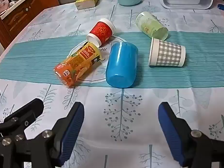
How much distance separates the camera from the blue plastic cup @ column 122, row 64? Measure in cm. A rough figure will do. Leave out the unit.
32

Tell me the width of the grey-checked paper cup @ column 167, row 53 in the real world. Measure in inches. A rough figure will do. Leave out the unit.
2

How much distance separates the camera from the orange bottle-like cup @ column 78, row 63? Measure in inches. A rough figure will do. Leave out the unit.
14

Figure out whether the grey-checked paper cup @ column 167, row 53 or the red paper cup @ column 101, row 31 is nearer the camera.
grey-checked paper cup

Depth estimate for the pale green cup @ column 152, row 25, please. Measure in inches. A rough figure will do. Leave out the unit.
16

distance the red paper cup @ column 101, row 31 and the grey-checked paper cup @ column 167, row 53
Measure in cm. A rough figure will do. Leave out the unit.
21

